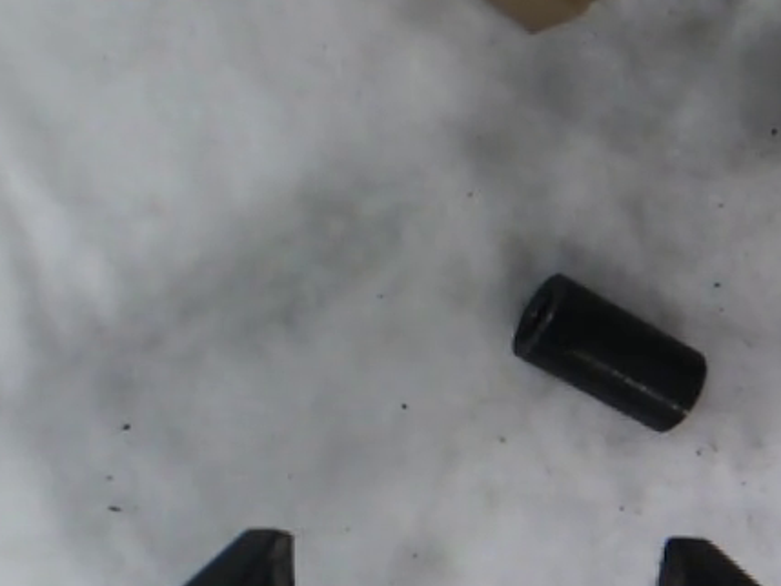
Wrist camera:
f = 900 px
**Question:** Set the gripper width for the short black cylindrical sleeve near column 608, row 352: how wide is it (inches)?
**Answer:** Roughly 0.6 in

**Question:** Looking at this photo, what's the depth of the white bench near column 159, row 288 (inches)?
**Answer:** Roughly 6.4 in

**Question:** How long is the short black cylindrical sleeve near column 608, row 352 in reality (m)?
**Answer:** Roughly 0.036 m

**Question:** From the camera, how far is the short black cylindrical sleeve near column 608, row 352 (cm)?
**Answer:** Roughly 16.1 cm

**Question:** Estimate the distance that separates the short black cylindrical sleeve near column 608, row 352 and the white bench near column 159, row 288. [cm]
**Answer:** Roughly 8.2 cm

